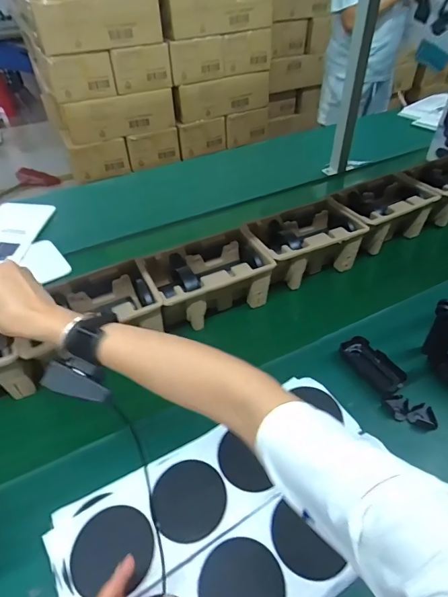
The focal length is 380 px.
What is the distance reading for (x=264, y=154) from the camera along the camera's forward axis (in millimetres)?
1245

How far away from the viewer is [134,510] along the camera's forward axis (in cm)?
47.0

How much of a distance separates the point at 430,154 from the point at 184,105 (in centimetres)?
116.1

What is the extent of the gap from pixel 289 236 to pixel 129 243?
0.767m

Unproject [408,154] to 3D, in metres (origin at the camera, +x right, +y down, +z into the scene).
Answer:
(0.592, -0.460, 1.220)

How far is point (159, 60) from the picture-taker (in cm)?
168.2

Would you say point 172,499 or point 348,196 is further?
point 348,196

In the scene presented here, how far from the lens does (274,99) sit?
2350 millimetres

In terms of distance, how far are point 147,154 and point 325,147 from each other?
1011 mm

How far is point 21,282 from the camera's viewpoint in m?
0.417

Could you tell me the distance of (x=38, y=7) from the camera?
1.442 metres

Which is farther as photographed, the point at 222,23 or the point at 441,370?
the point at 222,23

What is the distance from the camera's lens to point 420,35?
5.603 ft

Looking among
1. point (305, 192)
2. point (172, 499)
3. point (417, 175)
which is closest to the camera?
point (172, 499)

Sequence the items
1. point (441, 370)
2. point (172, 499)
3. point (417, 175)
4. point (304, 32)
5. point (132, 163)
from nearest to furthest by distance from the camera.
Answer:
point (172, 499)
point (441, 370)
point (417, 175)
point (132, 163)
point (304, 32)

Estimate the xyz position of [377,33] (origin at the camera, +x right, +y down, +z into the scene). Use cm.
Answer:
(69.7, -120.5, 173.2)

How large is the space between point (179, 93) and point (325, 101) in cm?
71.4

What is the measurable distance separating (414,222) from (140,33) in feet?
4.586

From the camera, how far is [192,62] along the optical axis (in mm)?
1744

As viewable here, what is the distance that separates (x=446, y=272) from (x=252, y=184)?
0.764 m

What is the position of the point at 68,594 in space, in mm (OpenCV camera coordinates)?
(-169, 322, 413)

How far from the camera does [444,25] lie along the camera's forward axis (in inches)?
61.96

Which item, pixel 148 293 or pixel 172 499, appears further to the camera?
pixel 148 293
